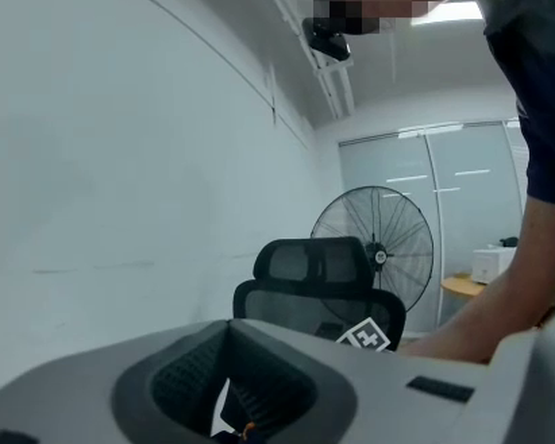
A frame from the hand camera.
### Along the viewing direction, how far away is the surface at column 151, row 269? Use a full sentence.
The surface at column 151, row 269 sits 518 millimetres from the camera.

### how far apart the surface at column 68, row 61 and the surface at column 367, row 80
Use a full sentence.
The 3D distance between the surface at column 68, row 61 and the surface at column 367, row 80 comes to 3174 millimetres.

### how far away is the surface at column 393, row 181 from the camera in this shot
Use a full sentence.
The photo places the surface at column 393, row 181 at a depth of 2346 millimetres.

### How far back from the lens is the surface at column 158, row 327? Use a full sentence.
The surface at column 158, row 327 sits 517 millimetres from the camera.

